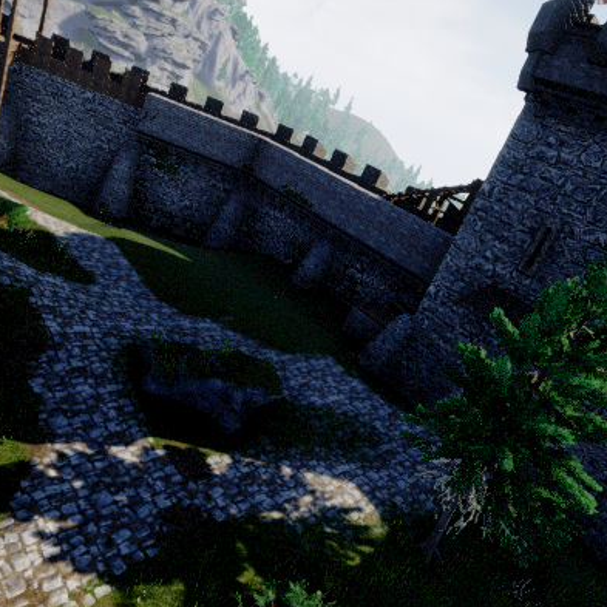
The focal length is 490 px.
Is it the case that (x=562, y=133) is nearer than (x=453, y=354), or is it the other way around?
(x=562, y=133)

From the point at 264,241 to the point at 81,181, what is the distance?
46.0 ft

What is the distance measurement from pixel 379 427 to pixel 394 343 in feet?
15.1

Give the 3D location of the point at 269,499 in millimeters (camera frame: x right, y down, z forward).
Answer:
(-997, 5404, 14296)

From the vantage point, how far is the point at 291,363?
70.5ft

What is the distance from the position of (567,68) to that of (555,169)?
143 inches

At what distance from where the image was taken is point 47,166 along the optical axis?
33.8m

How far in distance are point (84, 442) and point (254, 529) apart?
5058 mm

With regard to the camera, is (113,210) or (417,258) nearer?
(417,258)

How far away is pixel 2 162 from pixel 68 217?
34.5ft

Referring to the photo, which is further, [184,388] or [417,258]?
[417,258]

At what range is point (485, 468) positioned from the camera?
13.8 meters

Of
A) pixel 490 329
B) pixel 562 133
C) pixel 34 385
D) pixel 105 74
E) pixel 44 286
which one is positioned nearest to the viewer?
pixel 34 385

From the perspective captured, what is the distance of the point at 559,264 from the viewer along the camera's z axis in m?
19.1

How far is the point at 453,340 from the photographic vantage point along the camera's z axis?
22.0m

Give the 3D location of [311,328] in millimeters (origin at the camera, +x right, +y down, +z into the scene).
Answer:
(322, 1142, 25451)

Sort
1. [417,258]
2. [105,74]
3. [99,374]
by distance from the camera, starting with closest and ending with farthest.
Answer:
[99,374]
[417,258]
[105,74]

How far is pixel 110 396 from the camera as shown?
1512 cm

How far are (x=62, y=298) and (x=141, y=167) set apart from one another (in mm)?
19305

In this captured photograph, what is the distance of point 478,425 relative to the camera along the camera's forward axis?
11833 mm

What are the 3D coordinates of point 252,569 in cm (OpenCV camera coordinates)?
(-125, 622, 1223)

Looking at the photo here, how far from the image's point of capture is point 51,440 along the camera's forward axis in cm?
1306

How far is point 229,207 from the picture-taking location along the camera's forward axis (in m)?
34.2
